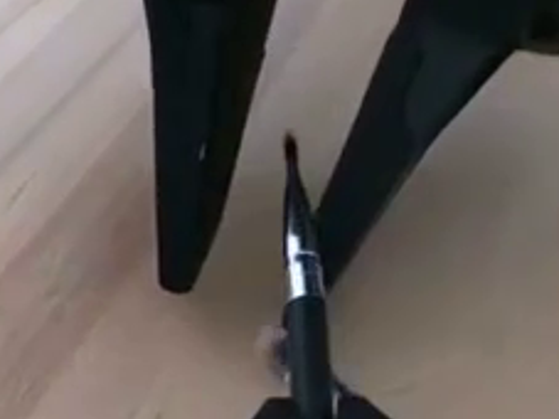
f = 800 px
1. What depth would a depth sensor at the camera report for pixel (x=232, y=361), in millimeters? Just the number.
142
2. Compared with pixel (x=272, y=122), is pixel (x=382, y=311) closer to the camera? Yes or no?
yes
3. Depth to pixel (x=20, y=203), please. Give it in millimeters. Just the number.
179
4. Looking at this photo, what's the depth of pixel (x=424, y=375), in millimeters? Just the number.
135
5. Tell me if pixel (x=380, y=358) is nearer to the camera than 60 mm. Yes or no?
no
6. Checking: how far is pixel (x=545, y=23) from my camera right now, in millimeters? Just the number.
136
